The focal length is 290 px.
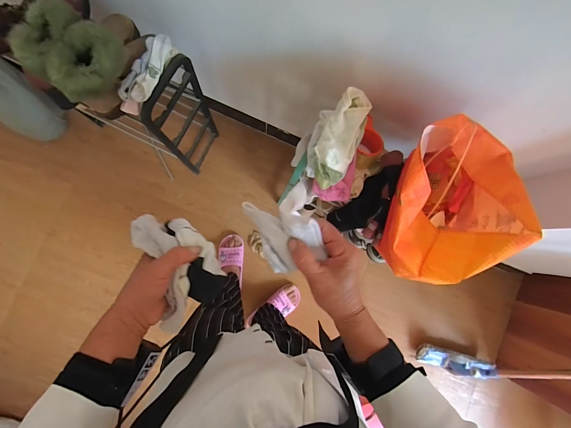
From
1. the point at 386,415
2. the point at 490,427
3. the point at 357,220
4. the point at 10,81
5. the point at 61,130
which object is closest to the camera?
the point at 386,415

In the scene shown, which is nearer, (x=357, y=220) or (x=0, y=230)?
(x=357, y=220)

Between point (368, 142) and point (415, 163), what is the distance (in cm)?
21.9

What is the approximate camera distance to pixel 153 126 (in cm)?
69.8

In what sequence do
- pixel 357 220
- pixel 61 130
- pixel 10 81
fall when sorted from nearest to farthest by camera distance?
pixel 357 220, pixel 10 81, pixel 61 130

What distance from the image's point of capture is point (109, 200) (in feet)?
3.773

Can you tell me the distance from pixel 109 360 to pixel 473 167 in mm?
635

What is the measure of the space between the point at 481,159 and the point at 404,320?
2.726 ft

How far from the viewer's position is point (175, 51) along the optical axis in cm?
64.5

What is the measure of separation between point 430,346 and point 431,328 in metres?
0.082

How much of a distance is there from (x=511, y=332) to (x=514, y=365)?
0.121 m

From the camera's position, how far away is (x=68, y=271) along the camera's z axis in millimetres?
1125

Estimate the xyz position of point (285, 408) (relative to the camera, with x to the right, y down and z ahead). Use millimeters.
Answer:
(0, 175, 264)

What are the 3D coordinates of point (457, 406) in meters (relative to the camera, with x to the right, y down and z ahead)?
(0.700, 0.784, 1.190)

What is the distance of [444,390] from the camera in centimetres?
116.3

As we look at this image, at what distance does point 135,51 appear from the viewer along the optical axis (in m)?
0.616

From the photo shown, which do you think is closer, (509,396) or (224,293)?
(224,293)

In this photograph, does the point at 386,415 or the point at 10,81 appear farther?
the point at 10,81

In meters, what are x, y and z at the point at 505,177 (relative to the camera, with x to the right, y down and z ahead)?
(0.397, -0.067, 0.524)

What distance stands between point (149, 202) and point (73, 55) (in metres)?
0.680

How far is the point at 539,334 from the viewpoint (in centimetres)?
107.8

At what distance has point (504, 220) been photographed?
0.549m

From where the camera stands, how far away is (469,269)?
530mm
